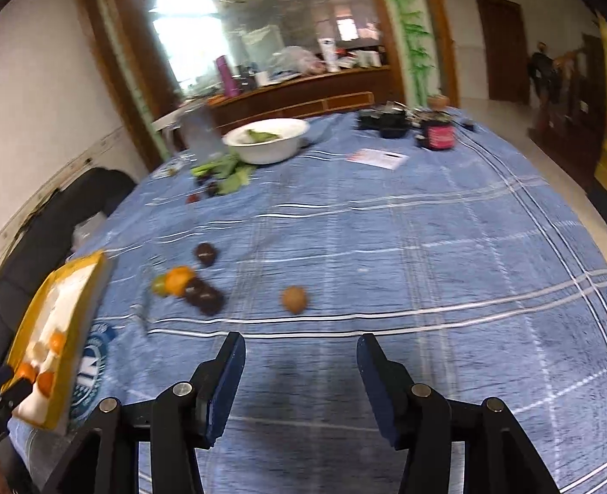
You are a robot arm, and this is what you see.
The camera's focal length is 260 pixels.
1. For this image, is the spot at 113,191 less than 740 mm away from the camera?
No.
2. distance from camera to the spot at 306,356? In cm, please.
The spot at 306,356 sits about 17.4 cm away.
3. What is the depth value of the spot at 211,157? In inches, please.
It's about 20.9 in away.
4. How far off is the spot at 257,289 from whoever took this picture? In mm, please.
236 mm or so.
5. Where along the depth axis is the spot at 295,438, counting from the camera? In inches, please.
It's 5.0 in away.
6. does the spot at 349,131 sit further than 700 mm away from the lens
No.
